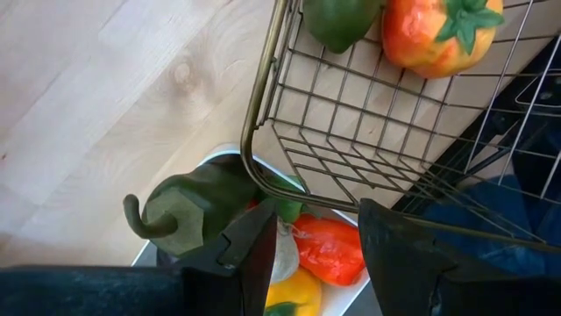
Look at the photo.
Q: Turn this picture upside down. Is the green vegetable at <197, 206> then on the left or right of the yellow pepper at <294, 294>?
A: Right
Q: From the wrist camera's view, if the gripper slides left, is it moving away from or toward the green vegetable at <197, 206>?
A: Toward
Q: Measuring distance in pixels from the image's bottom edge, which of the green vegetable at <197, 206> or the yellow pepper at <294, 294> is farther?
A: The green vegetable
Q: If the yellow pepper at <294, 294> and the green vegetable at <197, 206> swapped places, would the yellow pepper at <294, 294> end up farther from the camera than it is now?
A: No
